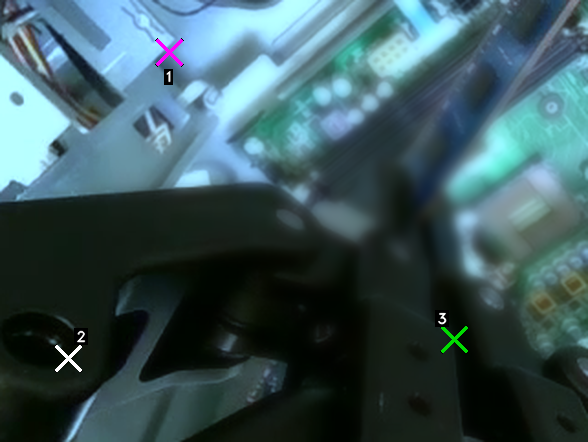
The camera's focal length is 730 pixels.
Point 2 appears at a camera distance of 7.4 centimetres.
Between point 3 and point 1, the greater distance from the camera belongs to point 1.
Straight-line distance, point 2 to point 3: 6.2 centimetres.
